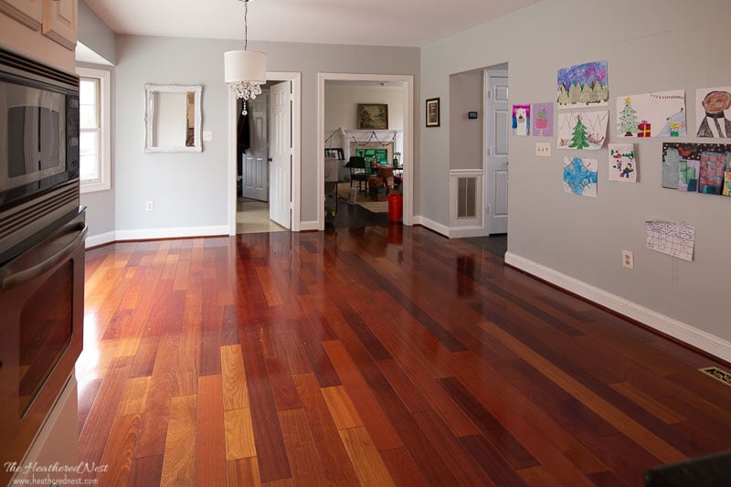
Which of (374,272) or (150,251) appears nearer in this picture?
(374,272)

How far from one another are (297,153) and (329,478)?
5817 mm

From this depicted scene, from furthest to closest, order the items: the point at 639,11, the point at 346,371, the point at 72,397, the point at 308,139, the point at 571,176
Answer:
the point at 308,139 > the point at 571,176 > the point at 639,11 > the point at 346,371 > the point at 72,397

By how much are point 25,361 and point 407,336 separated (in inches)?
107

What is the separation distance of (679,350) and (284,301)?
2720mm

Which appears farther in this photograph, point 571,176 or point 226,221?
point 226,221

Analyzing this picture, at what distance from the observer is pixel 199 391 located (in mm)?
2873

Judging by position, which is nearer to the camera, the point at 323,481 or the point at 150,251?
the point at 323,481

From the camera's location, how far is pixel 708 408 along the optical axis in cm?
270

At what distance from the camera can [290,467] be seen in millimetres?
2197

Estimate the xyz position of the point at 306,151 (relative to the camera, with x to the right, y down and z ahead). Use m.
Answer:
(-0.78, -1.22, 7.57)

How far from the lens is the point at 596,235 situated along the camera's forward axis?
14.7ft

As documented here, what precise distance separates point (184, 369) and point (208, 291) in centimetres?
167

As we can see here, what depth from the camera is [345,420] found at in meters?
2.57

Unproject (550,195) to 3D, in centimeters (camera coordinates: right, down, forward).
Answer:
(163, -42, 504)

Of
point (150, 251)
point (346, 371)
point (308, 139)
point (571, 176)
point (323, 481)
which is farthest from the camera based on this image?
point (308, 139)

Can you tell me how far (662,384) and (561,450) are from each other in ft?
3.29

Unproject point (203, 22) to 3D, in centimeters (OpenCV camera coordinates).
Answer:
(-172, -234, 608)

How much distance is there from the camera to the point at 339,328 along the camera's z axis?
3824mm

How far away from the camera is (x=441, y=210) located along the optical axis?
7.42 metres

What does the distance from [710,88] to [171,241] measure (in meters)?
5.80

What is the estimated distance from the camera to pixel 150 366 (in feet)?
10.5

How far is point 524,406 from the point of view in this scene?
2.72 metres
